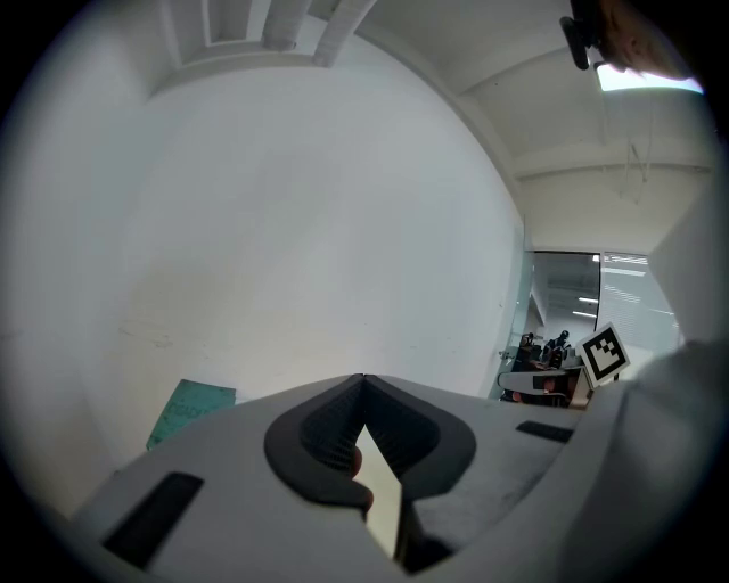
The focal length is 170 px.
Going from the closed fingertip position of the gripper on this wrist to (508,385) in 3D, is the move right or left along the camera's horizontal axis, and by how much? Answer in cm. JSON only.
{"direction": "right", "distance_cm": 19.7}

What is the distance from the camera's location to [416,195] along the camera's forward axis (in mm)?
656

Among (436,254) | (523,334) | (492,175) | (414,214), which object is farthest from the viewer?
(523,334)

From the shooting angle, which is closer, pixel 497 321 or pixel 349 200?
pixel 349 200

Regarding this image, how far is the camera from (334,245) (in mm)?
513

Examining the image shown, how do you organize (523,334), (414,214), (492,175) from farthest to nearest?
(523,334) → (492,175) → (414,214)

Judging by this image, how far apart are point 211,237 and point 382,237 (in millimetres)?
522

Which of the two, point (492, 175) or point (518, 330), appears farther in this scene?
point (518, 330)

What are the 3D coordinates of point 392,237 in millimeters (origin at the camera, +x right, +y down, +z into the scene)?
(102, -199, 617)

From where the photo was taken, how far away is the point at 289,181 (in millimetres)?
421

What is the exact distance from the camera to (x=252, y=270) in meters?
0.407

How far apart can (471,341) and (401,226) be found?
92.1 cm

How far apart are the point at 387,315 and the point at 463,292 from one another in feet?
1.798

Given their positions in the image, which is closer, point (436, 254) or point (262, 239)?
point (262, 239)

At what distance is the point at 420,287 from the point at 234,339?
69.9 centimetres

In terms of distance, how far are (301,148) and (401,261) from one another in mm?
518

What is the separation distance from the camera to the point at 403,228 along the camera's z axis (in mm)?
640

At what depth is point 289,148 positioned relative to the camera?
40.1 cm

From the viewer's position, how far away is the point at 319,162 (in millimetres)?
451

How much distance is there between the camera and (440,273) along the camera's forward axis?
2.564 feet

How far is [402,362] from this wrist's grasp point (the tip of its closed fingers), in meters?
0.685

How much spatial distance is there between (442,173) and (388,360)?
93.9 centimetres

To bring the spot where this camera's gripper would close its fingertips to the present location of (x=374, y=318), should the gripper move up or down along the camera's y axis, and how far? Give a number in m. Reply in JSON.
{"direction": "down", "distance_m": 0.046}

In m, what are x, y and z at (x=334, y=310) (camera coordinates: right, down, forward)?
(-0.097, 0.062, 0.538)

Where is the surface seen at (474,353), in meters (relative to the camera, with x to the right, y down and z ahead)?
(0.802, 0.461, 1.098)

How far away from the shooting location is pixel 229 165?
33.0 centimetres

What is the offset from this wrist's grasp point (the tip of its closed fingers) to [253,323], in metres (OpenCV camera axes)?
(-0.315, 0.038, 0.311)
